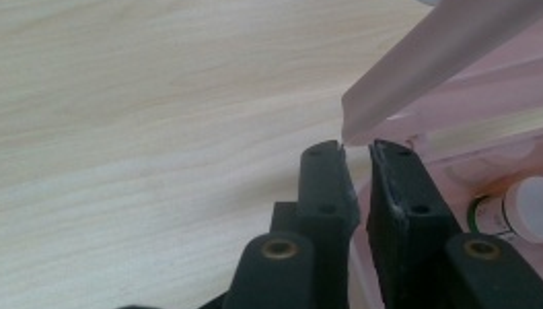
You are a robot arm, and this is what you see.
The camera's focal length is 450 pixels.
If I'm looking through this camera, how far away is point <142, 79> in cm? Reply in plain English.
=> Roughly 31.4 cm.
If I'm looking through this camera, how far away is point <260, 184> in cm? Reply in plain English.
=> Roughly 30.0 cm.
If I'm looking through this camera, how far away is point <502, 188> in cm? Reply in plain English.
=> Roughly 28.5 cm.
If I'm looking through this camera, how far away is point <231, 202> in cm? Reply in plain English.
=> Roughly 29.3 cm.
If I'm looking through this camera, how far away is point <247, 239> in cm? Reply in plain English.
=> Roughly 28.6 cm.
